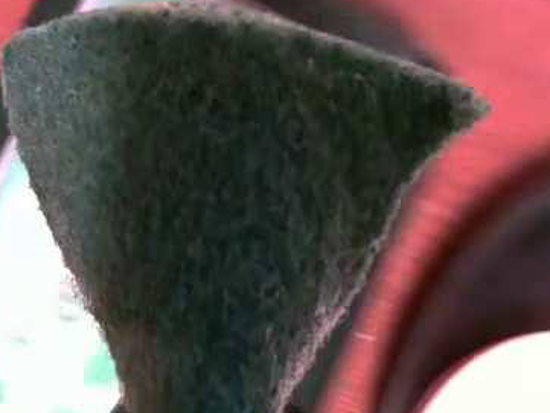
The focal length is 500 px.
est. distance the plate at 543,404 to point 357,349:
0.110 m
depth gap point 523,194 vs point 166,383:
0.235 m
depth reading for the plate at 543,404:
0.294 m
